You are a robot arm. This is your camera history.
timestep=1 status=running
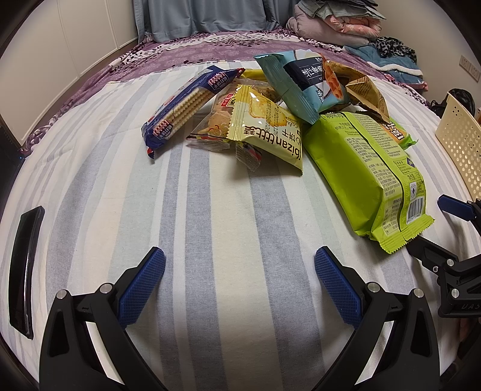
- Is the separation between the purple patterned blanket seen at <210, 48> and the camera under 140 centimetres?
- Yes.
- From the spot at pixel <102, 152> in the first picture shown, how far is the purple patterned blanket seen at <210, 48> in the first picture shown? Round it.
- Approximately 81 centimetres.
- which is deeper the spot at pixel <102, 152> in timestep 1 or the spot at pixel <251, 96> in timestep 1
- The spot at pixel <102, 152> in timestep 1.
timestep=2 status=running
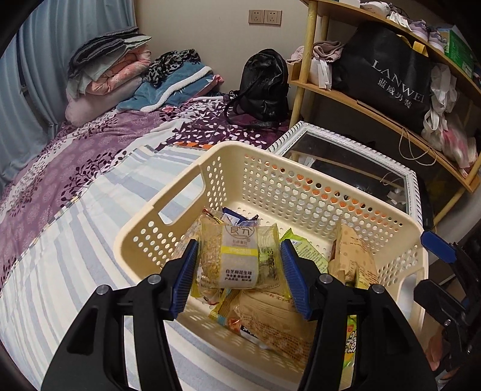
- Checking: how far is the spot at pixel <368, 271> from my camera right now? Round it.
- Approximately 16 centimetres.
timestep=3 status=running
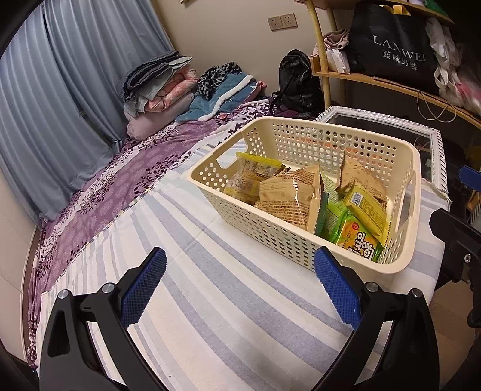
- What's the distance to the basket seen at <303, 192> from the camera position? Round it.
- Approximately 17 centimetres.
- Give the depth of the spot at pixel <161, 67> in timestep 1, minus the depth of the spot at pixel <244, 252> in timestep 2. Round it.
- 45 centimetres.
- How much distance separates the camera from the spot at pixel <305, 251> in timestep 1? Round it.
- Approximately 11 centimetres.
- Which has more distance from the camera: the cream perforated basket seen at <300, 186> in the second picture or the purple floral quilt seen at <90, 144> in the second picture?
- The purple floral quilt.
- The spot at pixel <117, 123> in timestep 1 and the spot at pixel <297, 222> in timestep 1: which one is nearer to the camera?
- The spot at pixel <297, 222> in timestep 1.
